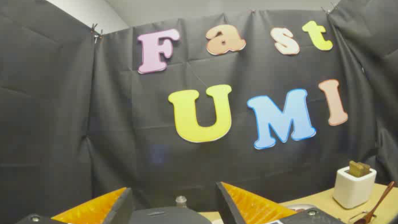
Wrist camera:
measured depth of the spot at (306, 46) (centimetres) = 98.4
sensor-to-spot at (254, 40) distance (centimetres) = 102.3
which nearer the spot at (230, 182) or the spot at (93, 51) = spot at (230, 182)
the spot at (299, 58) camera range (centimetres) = 96.5
